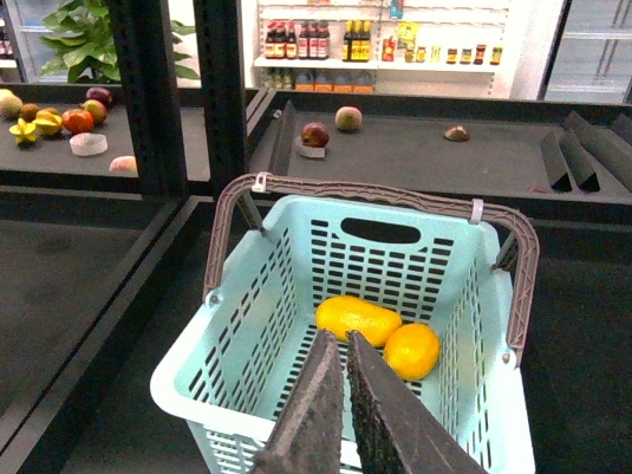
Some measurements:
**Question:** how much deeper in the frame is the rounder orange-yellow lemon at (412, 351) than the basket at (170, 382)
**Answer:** roughly 227 millimetres

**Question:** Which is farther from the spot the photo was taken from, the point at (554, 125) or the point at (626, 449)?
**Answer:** the point at (554, 125)

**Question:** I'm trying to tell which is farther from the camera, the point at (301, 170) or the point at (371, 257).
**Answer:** the point at (301, 170)

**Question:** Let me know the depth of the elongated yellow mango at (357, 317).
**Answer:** roughly 642 millimetres

